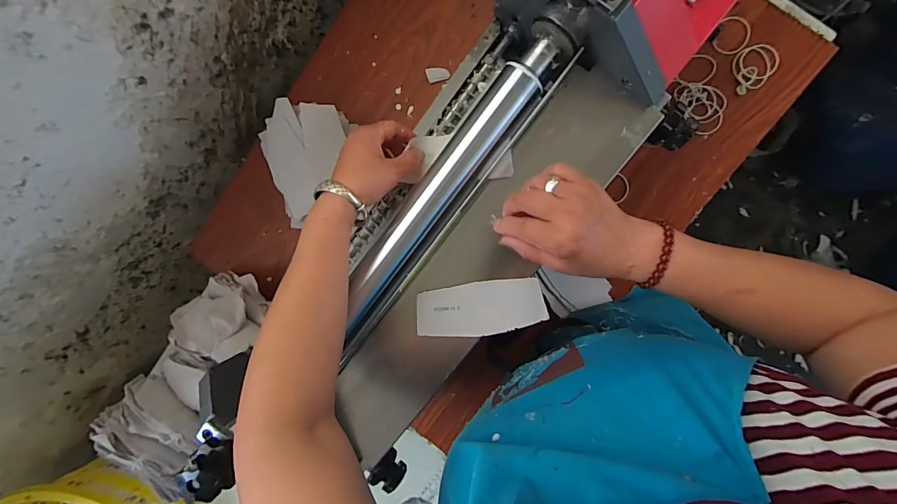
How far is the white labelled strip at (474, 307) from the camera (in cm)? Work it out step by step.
Edge pixels: (416, 320), (544, 300)
True size ≈ 14.0 cm
Size in the image = sqrt((544 - 416)^2 + (320 - 300)^2) = 130 px
Focal length ≈ 400 px
Depth = focal length * true size / size in the image = 400 * 14.0 / 130 = 43.1 cm
